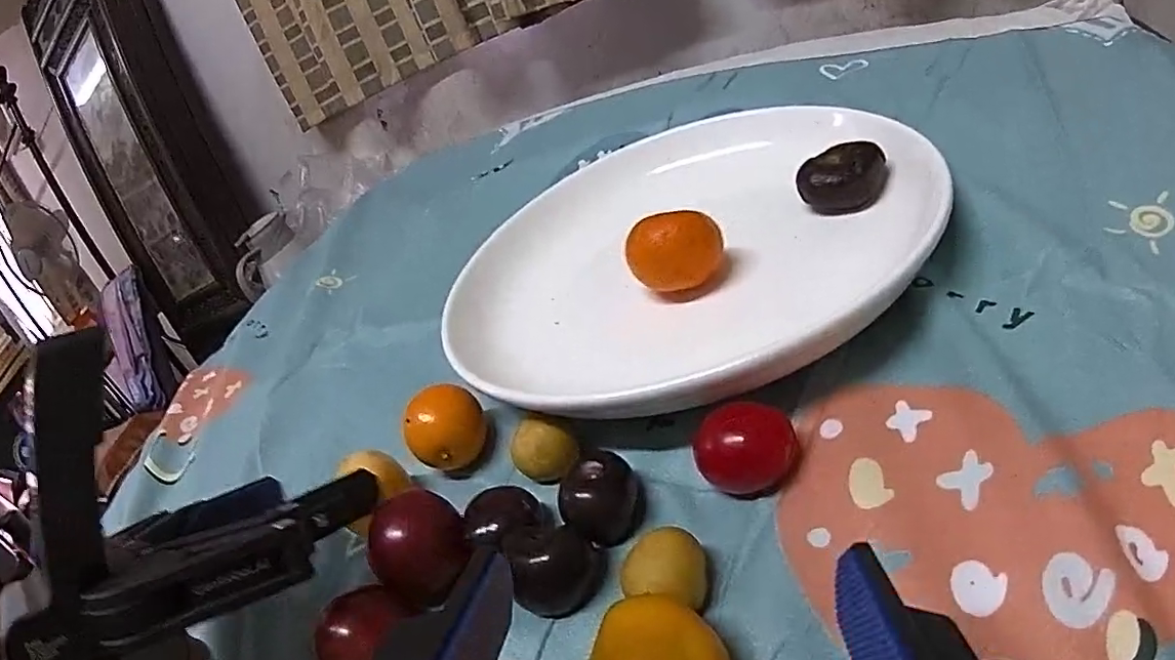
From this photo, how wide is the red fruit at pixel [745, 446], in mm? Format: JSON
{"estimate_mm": 34}
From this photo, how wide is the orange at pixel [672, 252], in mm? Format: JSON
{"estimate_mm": 45}
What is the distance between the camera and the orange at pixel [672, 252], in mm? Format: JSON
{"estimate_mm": 271}
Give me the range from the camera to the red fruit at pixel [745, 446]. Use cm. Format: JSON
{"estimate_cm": 19.7}
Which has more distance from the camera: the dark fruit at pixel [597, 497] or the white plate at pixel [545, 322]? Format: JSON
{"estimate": "white plate"}
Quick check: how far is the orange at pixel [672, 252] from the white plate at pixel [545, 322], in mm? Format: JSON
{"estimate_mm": 86}
